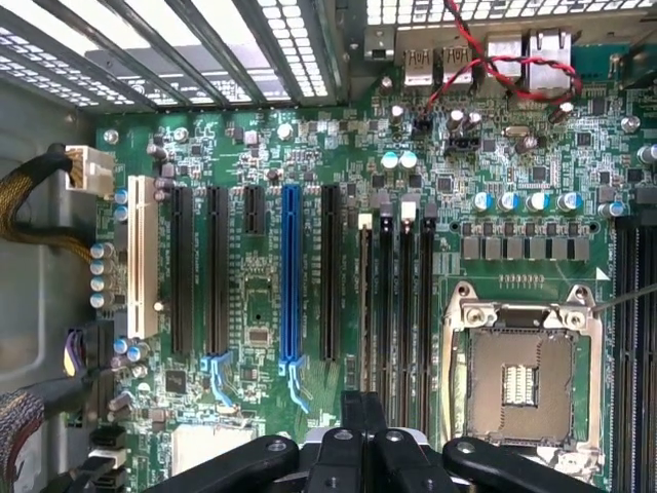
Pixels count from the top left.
Operator: Wider than 100 millimeters? I mean the empty processor socket. Answer yes or no.
Robot: no
Operator: Compute the norm of the vector from the motherboard located at (267, 176) to the empty processor socket located at (518, 380).
Robot: 166 millimeters
Operator: The motherboard is how far from the camera?
Robot: 215 millimeters
Operator: depth from camera for the empty processor socket
Robot: 202 millimeters
